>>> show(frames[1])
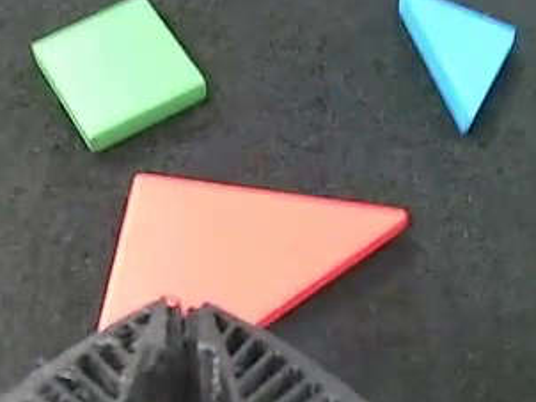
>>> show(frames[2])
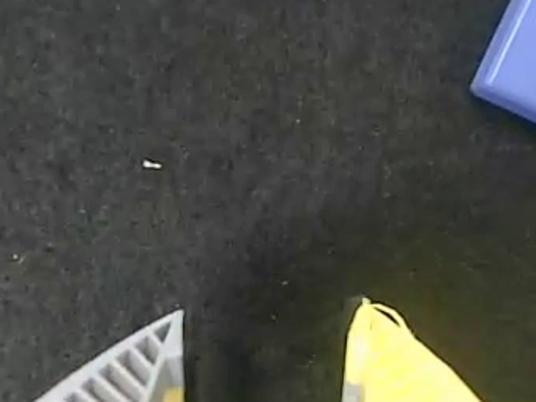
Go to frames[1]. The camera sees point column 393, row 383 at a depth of 7 inches.
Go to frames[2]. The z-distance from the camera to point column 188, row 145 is 5 inches.
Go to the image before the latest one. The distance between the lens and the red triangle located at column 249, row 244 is 8 inches.
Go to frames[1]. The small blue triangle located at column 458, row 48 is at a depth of 8 inches.
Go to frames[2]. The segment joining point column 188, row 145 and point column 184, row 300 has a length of 1 inch.
